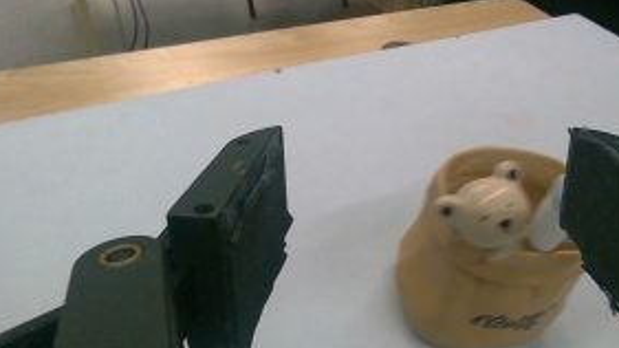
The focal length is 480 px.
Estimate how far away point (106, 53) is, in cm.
156.2
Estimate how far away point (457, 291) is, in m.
0.205
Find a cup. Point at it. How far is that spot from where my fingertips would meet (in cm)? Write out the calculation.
Where the fingertips would meet: at (419, 162), depth ≈ 11.2 cm
Cup: at (487, 263), depth ≈ 18.9 cm
Forward = object depth − fingertip depth = 18.9 − 11.2 = 7.7 cm
Right of the fingertips ≈ 3.4 cm
Down from the fingertips ≈ 4.1 cm
Total distance = √(forward² + right² + down²) = √(7.7² + 3.4² + 4.1²) = 9.4 cm
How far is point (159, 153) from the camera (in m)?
0.309
